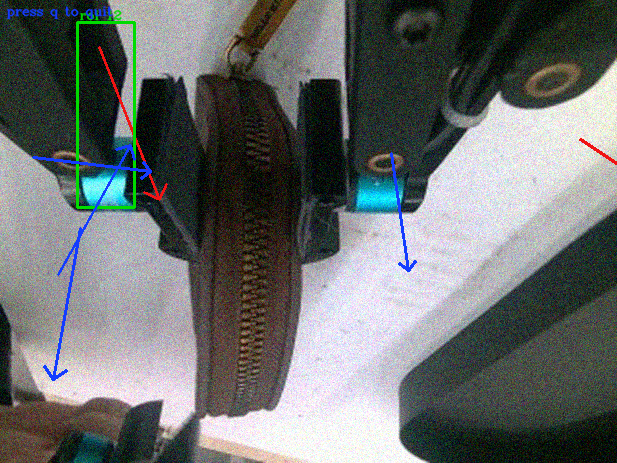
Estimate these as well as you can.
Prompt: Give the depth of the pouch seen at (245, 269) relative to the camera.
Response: approximately 95 millimeters

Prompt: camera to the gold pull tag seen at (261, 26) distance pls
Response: approximately 131 millimeters

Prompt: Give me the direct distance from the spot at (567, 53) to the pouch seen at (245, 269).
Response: approximately 70 millimeters

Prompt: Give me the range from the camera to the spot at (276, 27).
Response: approximately 131 millimeters

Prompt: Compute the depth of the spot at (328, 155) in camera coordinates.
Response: approximately 77 millimeters

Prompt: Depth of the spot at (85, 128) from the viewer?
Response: approximately 62 millimeters

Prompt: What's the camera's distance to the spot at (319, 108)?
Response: approximately 80 millimeters

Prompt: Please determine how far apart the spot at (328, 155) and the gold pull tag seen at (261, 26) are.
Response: approximately 77 millimeters

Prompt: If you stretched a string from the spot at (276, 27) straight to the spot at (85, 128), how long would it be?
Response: approximately 88 millimeters

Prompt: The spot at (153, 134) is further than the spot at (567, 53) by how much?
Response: approximately 23 millimeters

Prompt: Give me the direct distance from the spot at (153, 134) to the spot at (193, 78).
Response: approximately 84 millimeters

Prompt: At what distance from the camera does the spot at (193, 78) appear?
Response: approximately 149 millimeters

